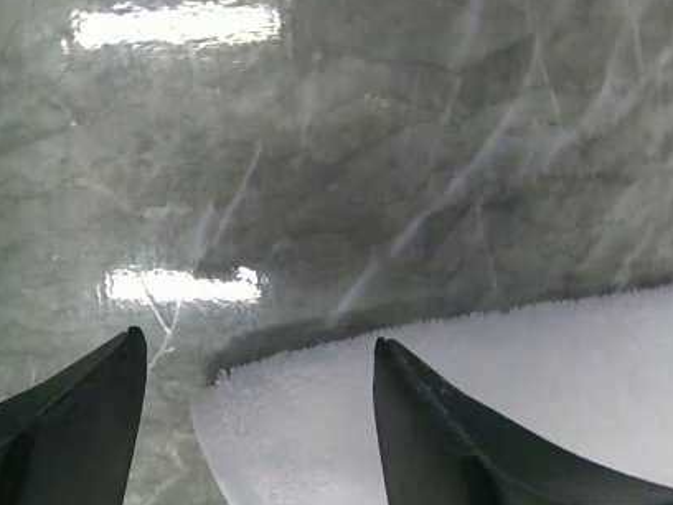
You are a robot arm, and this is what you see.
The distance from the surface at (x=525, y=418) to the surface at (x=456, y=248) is 2.4 inches.
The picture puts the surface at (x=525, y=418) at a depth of 8.1 inches.
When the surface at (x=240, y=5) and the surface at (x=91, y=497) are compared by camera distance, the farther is the surface at (x=240, y=5).
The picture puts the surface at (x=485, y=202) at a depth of 7.3 inches.
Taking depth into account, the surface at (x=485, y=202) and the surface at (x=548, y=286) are 1.3 inches apart.
